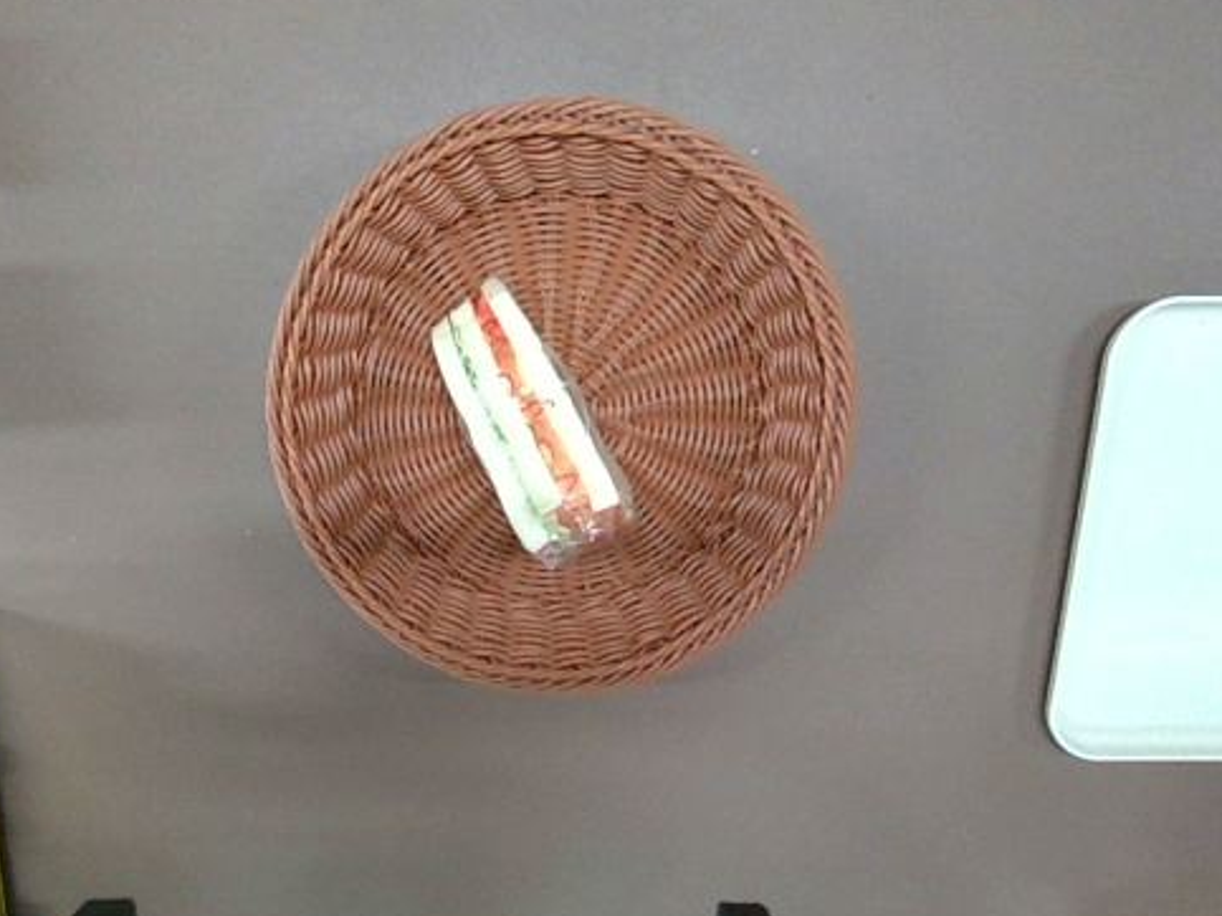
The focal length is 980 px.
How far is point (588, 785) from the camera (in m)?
0.610
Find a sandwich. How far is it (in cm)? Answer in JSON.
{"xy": [530, 421], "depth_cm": 45.1}
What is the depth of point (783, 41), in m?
0.488
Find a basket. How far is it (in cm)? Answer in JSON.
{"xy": [702, 578], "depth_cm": 53.6}
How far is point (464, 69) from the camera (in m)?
0.496
